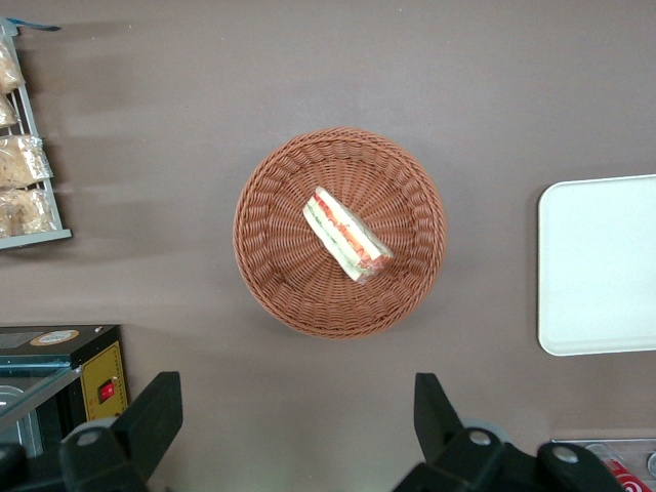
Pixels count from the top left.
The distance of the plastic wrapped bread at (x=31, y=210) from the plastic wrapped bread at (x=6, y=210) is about 1.2 inches.
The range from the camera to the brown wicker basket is 23.7 inches.
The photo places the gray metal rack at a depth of 22.9 inches.
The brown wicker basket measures 11.3 inches across.
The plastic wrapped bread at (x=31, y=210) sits 22.6 inches from the camera.
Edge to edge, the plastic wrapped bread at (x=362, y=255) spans 2.2 inches.
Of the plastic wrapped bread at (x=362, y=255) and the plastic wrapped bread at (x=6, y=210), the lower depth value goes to the plastic wrapped bread at (x=362, y=255).
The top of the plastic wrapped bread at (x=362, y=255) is 5.0 inches above the table.
